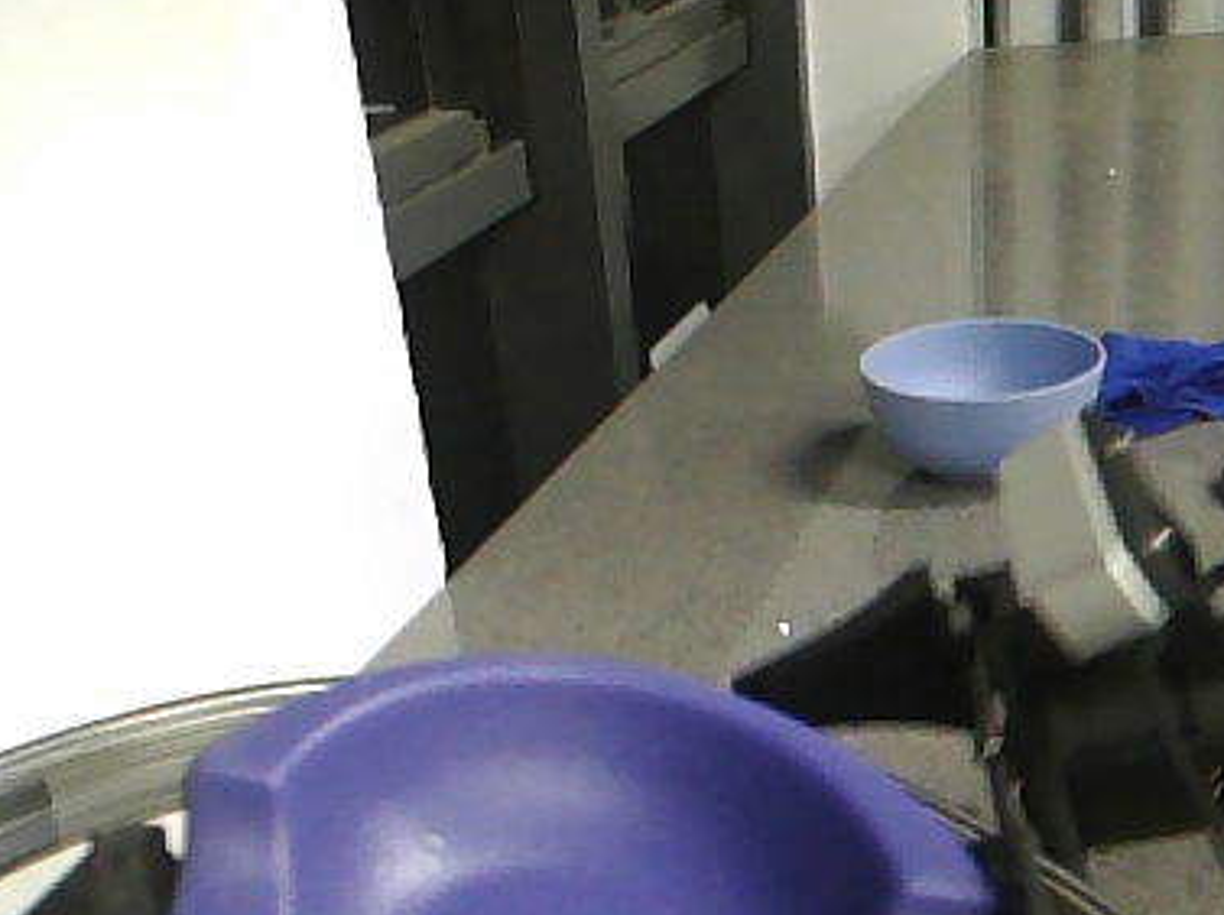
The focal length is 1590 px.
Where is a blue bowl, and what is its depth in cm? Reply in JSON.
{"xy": [956, 420], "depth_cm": 91.2}
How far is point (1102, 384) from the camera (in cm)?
101.3
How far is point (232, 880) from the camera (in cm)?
9.7
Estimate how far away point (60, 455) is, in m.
0.633
